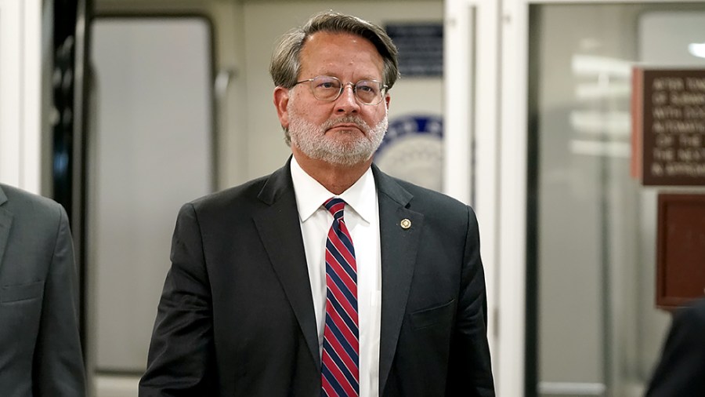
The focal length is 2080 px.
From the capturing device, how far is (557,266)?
741cm

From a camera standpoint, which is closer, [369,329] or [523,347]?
[369,329]

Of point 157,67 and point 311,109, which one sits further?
point 157,67

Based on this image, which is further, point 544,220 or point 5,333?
point 544,220

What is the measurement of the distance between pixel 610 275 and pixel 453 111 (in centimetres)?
80

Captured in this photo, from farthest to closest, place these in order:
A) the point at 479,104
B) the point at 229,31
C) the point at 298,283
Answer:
the point at 229,31
the point at 479,104
the point at 298,283

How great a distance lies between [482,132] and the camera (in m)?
7.30

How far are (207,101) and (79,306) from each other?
237cm

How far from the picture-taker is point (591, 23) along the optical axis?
725 centimetres

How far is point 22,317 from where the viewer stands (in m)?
5.22

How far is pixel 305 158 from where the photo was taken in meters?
5.15

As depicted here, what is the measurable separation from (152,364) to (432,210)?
878mm

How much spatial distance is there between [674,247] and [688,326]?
422 cm

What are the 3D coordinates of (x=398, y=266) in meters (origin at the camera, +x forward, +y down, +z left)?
(4.98, 0.16, -0.11)

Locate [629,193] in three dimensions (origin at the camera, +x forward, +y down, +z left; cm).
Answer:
(727, -2, -97)

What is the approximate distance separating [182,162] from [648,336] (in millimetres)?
4528

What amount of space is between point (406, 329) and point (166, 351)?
57cm

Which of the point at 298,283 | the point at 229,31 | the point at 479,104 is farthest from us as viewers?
the point at 229,31

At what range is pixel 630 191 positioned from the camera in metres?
7.27

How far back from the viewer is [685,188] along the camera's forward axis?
7109mm

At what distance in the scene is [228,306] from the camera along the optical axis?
4863 mm

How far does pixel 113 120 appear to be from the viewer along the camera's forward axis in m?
11.4

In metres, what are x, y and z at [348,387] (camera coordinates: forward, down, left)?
(4.77, 0.43, 0.01)
